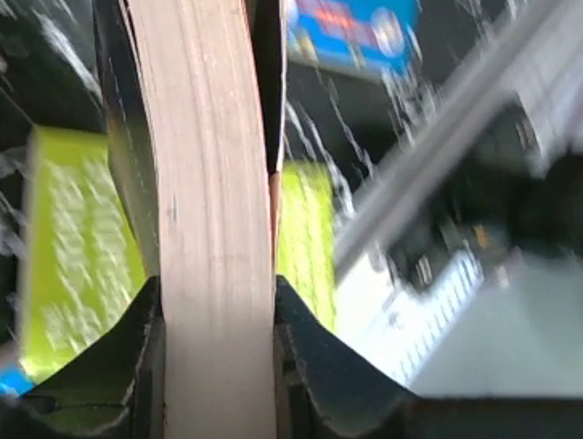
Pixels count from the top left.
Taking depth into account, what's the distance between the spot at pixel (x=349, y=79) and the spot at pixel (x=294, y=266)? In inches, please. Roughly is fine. approximately 6 inches
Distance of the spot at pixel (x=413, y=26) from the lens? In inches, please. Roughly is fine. approximately 20 inches
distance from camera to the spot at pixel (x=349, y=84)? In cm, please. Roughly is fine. approximately 48 centimetres
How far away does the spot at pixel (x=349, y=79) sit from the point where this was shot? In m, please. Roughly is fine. approximately 0.48 metres
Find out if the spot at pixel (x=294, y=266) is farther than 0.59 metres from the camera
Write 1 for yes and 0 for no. 0
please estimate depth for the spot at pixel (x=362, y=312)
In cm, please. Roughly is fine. approximately 54 centimetres
